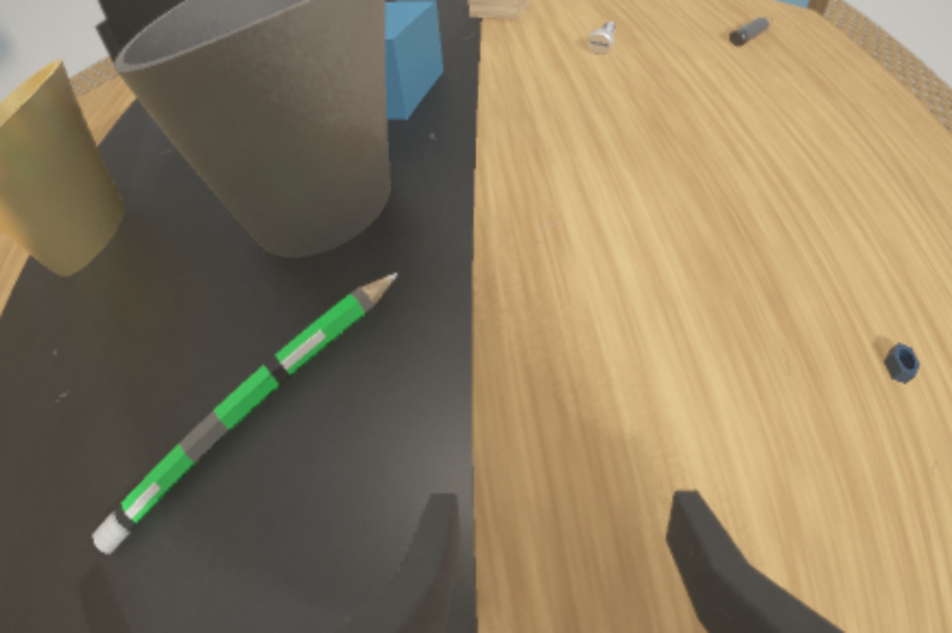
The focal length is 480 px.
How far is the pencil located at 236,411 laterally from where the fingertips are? Left by 9.4 cm.
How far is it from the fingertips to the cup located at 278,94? About 12.6 cm.
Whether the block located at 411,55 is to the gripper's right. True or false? False.
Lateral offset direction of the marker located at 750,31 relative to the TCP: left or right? Right.
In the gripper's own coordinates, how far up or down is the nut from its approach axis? Up by 2.5 cm.
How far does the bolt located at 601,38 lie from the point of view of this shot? About 22.2 cm.
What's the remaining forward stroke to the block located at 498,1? About 21.3 cm.
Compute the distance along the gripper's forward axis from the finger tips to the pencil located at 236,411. About 2.2 cm.
